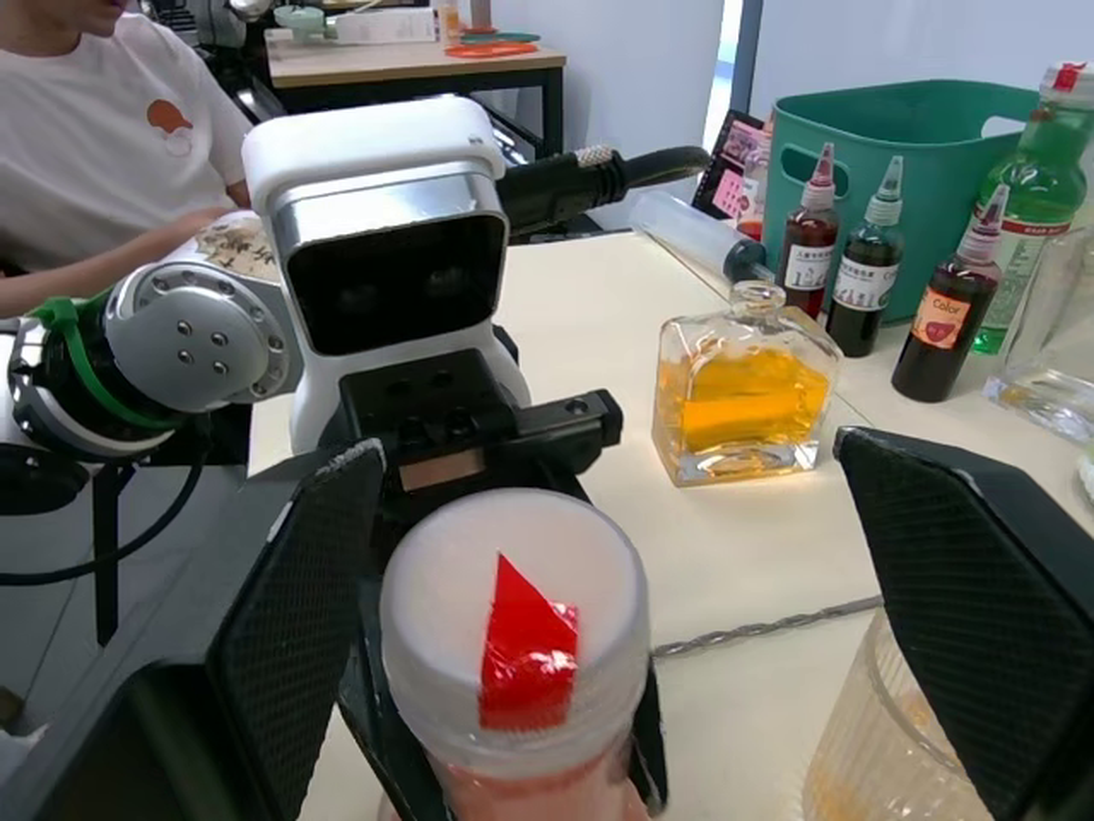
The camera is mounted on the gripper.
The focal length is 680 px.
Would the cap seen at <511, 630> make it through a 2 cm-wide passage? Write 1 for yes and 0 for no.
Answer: 0
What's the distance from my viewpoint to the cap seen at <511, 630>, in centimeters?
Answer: 8.7 cm.
